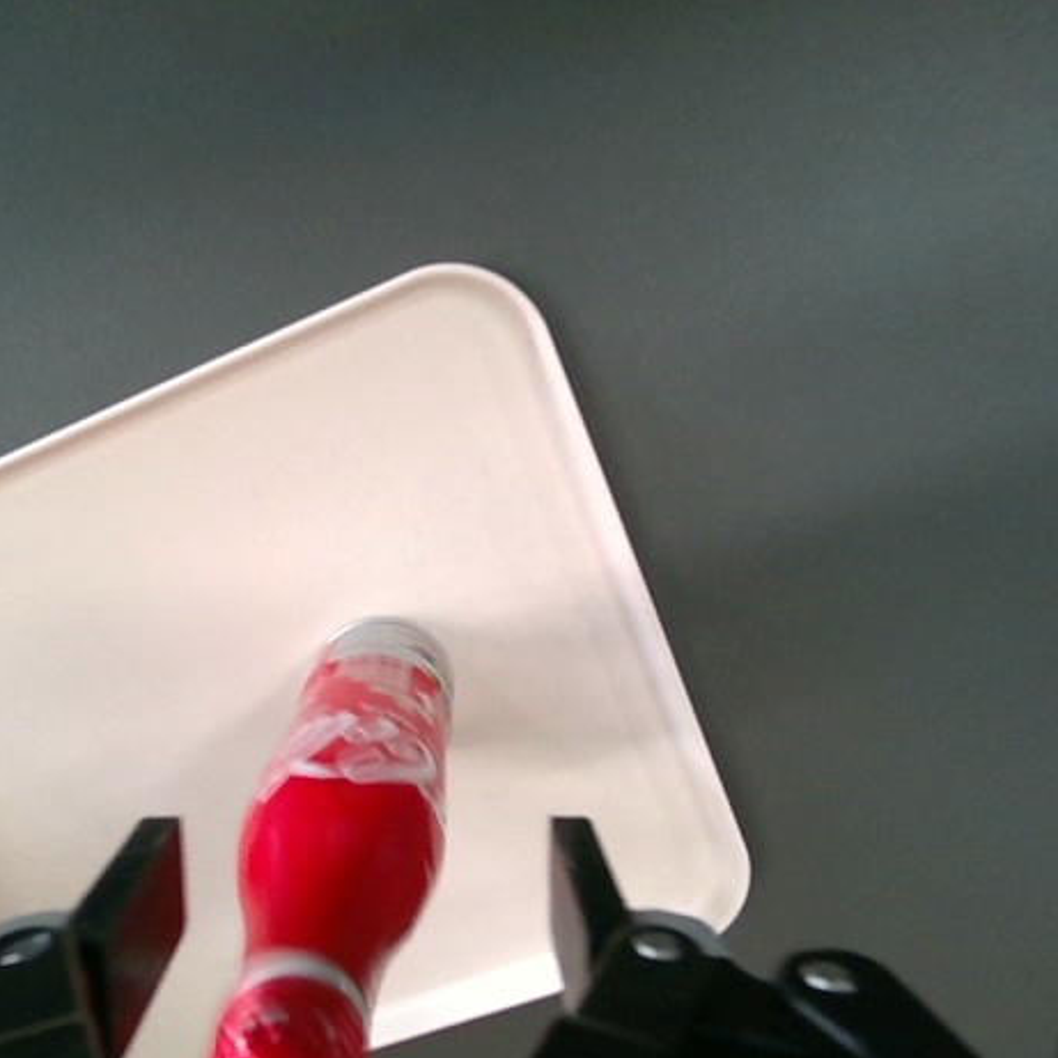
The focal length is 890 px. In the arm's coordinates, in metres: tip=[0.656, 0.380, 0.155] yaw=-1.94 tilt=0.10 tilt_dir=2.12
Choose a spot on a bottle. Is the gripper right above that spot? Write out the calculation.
Bottle: pixel (345, 818)
Where the gripper would land: (370, 784)
Gap right in the image ≈ -0.003 m
Gap up in the image ≈ -0.002 m
Image right, in the arm's axes = (cos(yaw), sin(yaw)) = (cos(-1.94), sin(-1.94)) = (-0.361, -0.933)
Image up, in the arm's axes = (-sin(yaw), cos(yaw)) = (0.933, -0.361)
Move = gap right × image right + gap up × image up = -0.003 × (-0.361, -0.933) + (-0.002) × (0.933, -0.361) = (-0.001, 0.004) m
New position = tip + move = (0.656, 0.380) + (-0.001, 0.004) = (0.655, 0.384) m
Length of the move = √((-0.001)² + 0.004²) = 0.004 m
Lined up (within 0.02 m)? 0.004 < 0.02, so yes
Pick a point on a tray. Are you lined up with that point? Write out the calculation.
Tray: pixel (60, 650)
Where the gripper would land: (370, 784)
Gap right in the image ≈ -0.130 m
Gap up in the image ≈ -0.017 m (as if seen from straight overhead; perspective puts the point's pixel above the landing spot)
Image right, in the arm's axes = (cos(yaw), sin(yaw)) = (cos(-1.94), sin(-1.94)) = (-0.361, -0.933)
Image up, in the arm's axes = (-sin(yaw), cos(yaw)) = (0.933, -0.361)
Move = gap right × image right + gap up × image up = -0.130 × (-0.361, -0.933) + (-0.017) × (0.933, -0.361) = (0.031, 0.127) m
New position = tip + move = (0.656, 0.380) + (0.031, 0.127) = (0.687, 0.507) m
Length of the move = √(0.031² + 0.127²) = 0.131 m
Lined up (within 0.02 m)? 0.131 ≥ 0.02, so no
